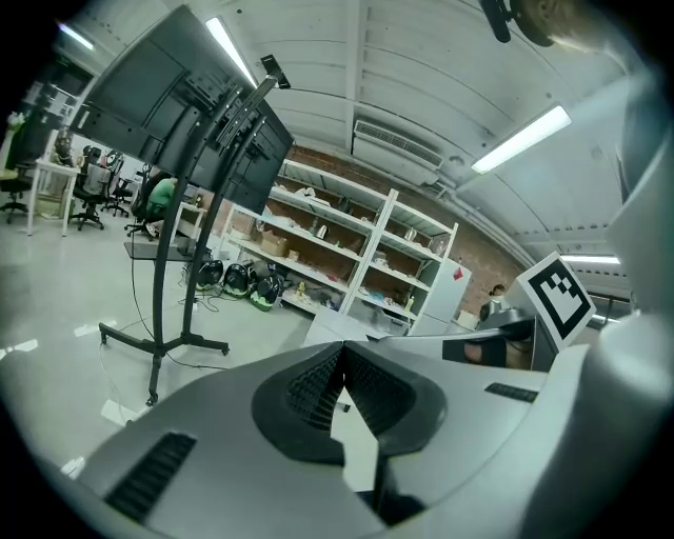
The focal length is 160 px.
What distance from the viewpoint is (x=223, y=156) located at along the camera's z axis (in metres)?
0.634

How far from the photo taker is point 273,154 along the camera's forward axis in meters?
0.969

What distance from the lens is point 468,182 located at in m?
1.896

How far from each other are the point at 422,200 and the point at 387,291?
178.6cm

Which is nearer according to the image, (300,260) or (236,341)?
(236,341)

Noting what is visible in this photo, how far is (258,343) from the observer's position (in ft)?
3.984

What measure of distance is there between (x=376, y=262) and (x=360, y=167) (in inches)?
69.93

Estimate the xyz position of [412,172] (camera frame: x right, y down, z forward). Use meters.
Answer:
(1.112, -1.509, 2.197)

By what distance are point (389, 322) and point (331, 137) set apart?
3.286 m

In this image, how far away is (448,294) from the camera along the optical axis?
6.886ft

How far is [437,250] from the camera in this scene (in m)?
2.107

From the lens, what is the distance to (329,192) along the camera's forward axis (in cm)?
258.0

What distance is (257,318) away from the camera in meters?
1.577

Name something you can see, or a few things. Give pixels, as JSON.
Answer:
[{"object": "stand", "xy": [158, 316]}]

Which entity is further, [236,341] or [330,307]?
[330,307]

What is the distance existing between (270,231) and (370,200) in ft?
5.101

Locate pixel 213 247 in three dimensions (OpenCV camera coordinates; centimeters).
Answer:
(-221.1, -33.6, 231.9)

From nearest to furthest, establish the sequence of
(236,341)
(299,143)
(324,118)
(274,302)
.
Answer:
(236,341) → (274,302) → (324,118) → (299,143)
